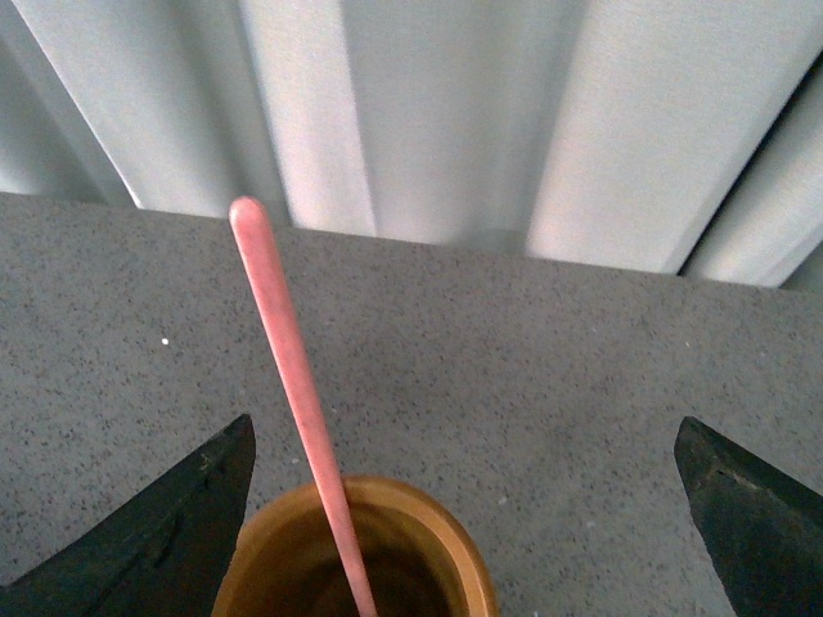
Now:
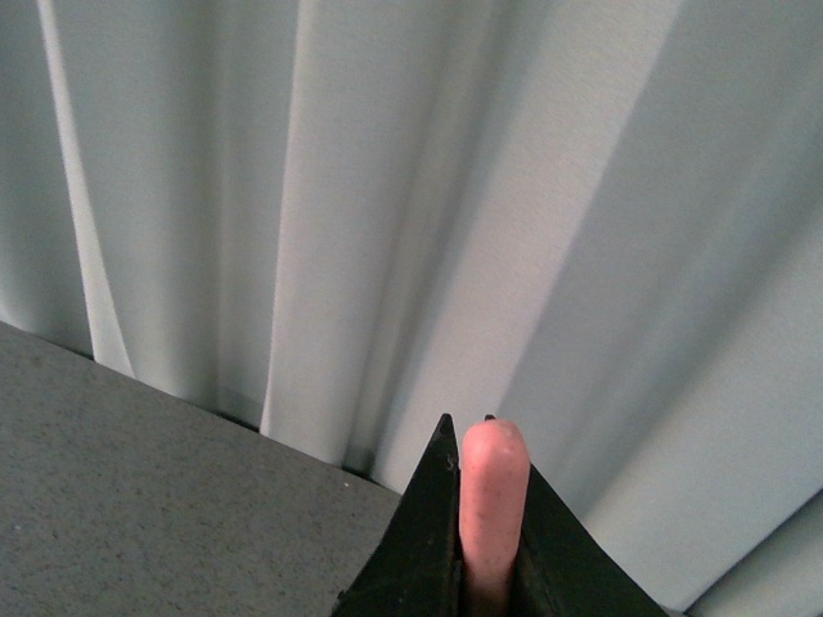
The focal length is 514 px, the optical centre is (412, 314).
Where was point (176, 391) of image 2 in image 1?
[29, 191]
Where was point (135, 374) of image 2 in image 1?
out of view
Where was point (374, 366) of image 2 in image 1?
[209, 65]
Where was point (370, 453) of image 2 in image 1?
[271, 196]
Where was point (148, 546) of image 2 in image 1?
[17, 346]
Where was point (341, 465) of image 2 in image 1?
hidden
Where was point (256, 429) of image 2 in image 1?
[135, 209]
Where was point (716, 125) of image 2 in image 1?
out of view
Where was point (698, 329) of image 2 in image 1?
out of view
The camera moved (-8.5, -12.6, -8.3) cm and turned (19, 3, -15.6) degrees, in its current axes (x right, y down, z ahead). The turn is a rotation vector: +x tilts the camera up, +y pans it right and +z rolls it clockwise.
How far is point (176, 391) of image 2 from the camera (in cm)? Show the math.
Match in image 1: (29, 191)
Lens distortion: small
Corrected for the turn = (29, 191) rotated by (-19, -3, 15.6) degrees = (33, 260)
Parallax in x = 33 − 176 = -143 px
Pixels from centre = 33 − 412 = -379 px
Depth = (focal length × move right − pixels from centre × move ahead) ÷ parallax = (514 × (-8.5) − (-379) × (-8.3)) ÷ (-143) = (-4369 − 3145.7) ÷ (-143) = -7514.7 ÷ (-143) = 52.6 cm
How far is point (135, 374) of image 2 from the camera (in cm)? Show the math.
Match in image 1: out of view, so can't triangulate
Depth by eye ≈ 50.7 cm
